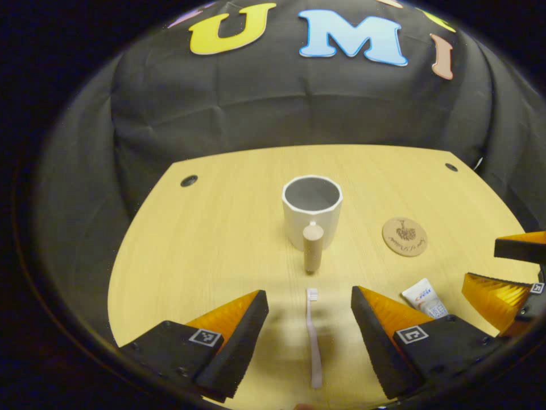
Range to the point at (216, 298) (cm)? No need to be exact.
Approximately 24 cm.

Which is further off, the point at (240, 149) or the point at (292, 316)?
The point at (240, 149).

Judging from the image, how far is the point at (393, 104) from the point at (333, 135) (cm)? No need to be exact.
Approximately 27 cm.

What distance separates the point at (393, 104) from the camera (cm)? No need to be exact.
Approximately 44 cm.

